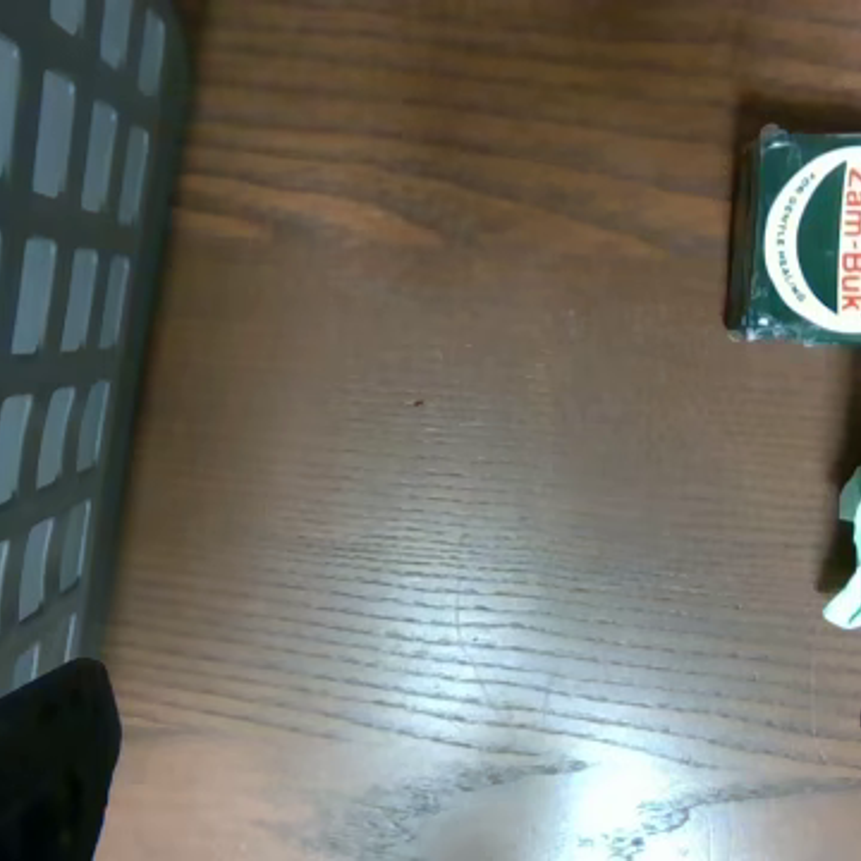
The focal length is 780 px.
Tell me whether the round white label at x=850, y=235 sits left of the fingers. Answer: No
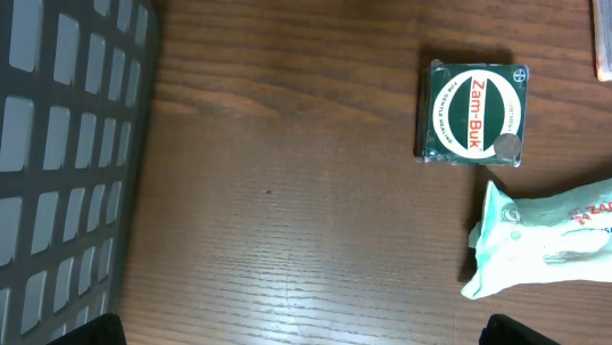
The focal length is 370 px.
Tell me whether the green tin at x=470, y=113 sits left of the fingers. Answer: No
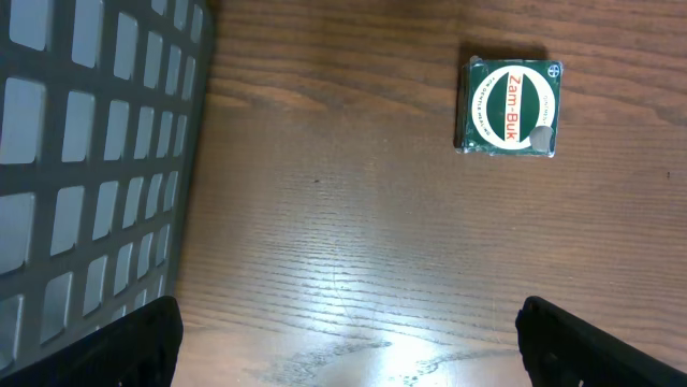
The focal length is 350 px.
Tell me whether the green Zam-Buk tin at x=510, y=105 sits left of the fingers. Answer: No
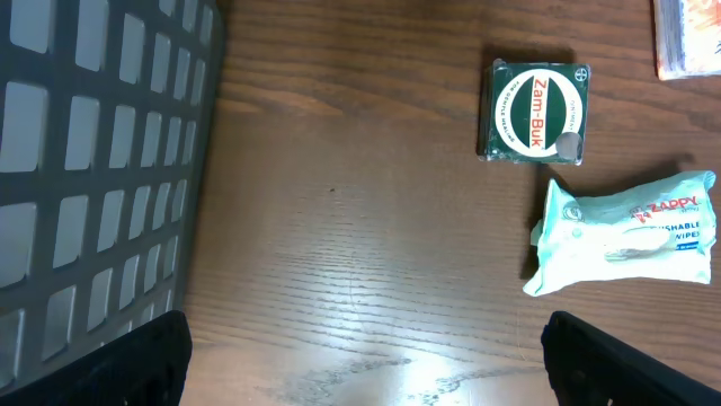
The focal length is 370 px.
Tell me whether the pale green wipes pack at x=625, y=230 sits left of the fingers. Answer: No
